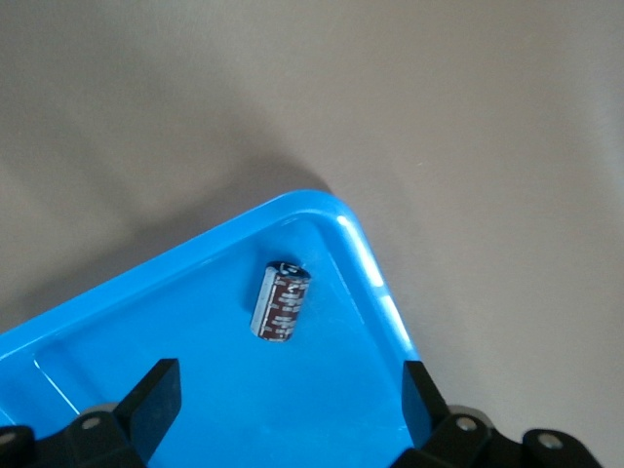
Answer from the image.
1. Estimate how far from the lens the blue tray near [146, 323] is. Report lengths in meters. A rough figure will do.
0.26 m.
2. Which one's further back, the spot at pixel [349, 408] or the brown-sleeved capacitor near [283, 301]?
The spot at pixel [349, 408].
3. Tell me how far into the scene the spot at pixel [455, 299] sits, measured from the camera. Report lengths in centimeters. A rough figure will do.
29 cm.
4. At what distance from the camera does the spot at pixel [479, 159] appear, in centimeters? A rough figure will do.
26 cm.
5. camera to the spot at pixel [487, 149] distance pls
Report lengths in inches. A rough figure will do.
10 in.
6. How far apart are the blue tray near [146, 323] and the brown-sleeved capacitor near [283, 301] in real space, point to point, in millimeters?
99 mm.
